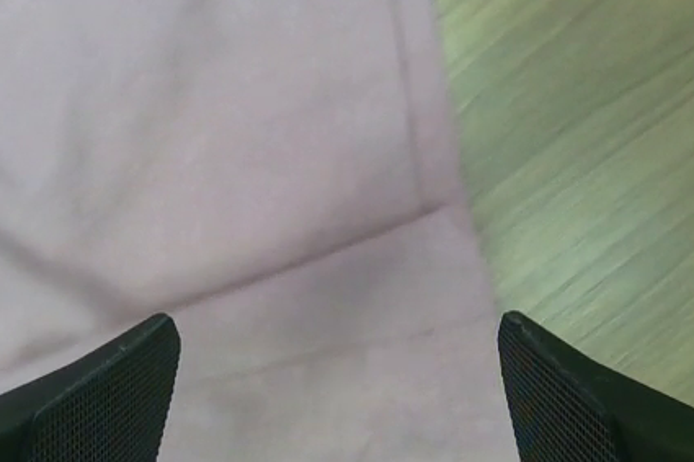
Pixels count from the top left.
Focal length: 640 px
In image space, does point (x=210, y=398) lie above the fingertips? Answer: no
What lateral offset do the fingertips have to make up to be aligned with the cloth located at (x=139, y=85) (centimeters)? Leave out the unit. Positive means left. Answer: 7.0
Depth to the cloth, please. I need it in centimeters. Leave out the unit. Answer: 22.4
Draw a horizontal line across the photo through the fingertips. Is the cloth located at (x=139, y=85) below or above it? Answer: above
